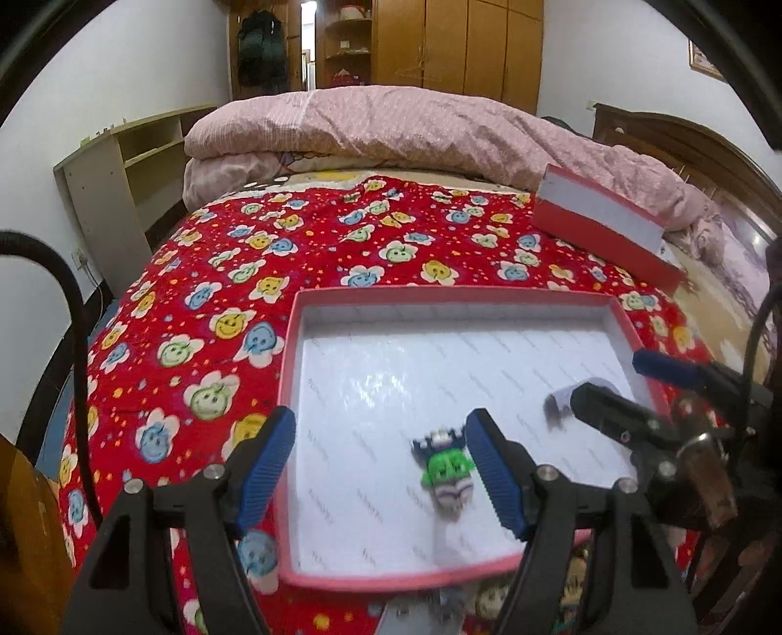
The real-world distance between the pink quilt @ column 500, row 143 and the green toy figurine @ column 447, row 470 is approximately 73 cm.
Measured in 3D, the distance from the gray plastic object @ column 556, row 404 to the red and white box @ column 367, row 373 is 14 cm.
